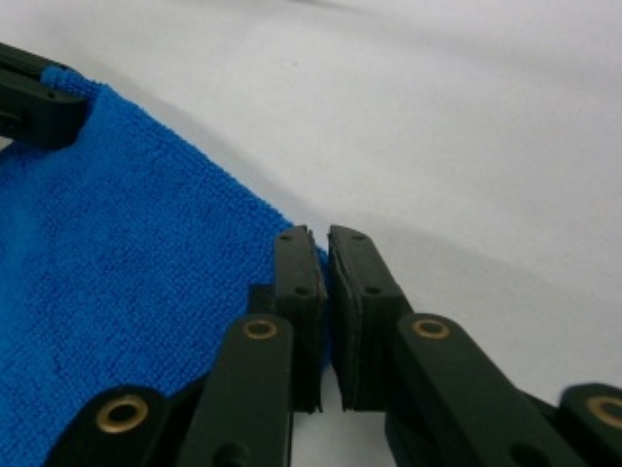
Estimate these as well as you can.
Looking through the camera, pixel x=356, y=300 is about 2.9 inches away.
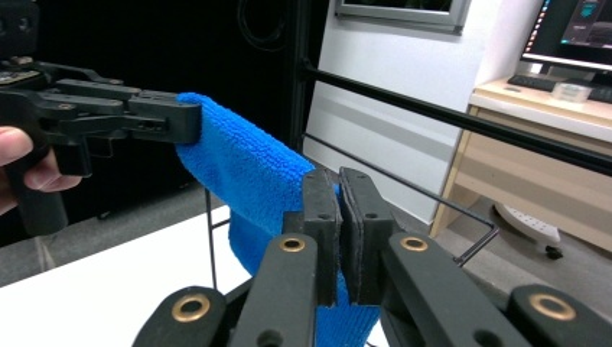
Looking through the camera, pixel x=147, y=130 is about 7.1 inches away.
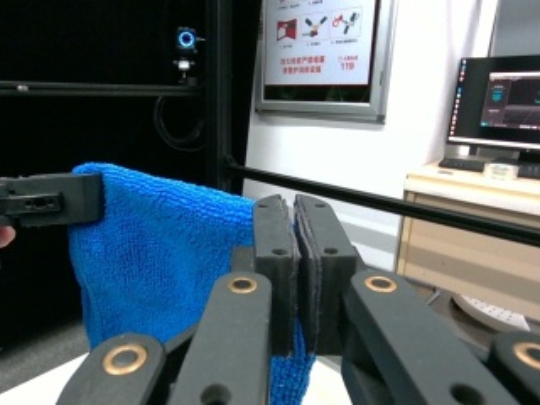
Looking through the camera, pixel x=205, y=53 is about 57.1 inches away.
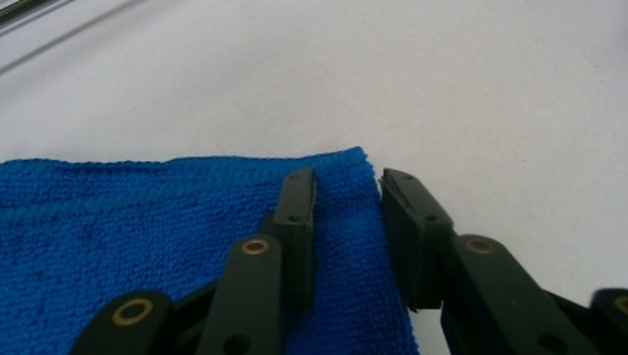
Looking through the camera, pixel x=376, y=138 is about 5.2 inches away.
